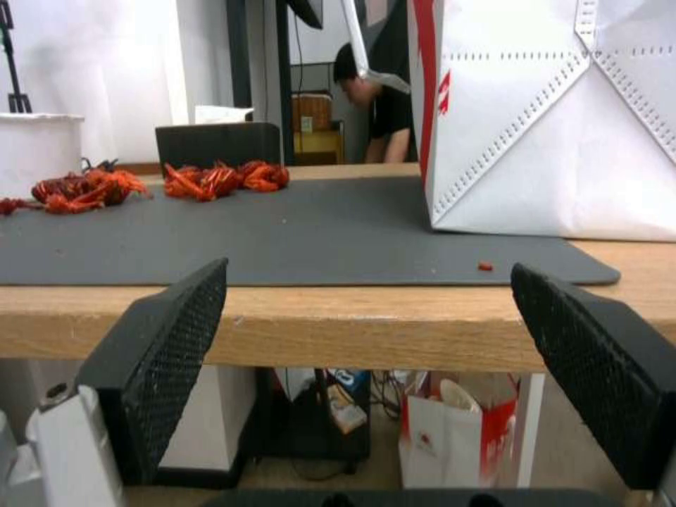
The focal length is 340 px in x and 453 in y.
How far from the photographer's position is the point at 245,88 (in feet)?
3.111

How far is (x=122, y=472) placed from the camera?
0.072 metres

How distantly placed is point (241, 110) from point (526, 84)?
609 millimetres

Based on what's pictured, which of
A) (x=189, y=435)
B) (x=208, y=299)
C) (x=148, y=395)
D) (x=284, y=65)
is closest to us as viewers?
(x=148, y=395)

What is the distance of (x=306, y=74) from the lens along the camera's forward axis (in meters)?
2.641

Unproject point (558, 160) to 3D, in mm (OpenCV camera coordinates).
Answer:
(158, -50, 246)

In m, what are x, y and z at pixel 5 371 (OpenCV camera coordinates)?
(-0.997, 0.265, 1.011)

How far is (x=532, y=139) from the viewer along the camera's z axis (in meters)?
0.246

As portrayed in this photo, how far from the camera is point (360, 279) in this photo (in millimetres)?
200

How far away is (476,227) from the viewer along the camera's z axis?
10.44 inches

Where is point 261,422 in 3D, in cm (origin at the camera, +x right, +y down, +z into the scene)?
(-26.3, 42.9, 114.7)

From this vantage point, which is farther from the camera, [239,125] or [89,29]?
[89,29]

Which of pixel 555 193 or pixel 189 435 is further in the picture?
pixel 189 435

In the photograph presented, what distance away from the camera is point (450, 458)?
2.955ft

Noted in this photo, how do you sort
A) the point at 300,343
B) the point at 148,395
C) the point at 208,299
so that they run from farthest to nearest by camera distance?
the point at 300,343
the point at 208,299
the point at 148,395

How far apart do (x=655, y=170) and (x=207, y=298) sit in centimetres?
29.5

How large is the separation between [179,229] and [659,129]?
0.381 metres

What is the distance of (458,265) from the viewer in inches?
8.42

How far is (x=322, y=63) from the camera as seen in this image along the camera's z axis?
2.608 m

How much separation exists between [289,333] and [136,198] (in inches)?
16.47

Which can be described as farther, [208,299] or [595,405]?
[208,299]

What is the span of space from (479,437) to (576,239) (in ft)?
2.343

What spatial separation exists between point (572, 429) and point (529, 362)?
1.365m
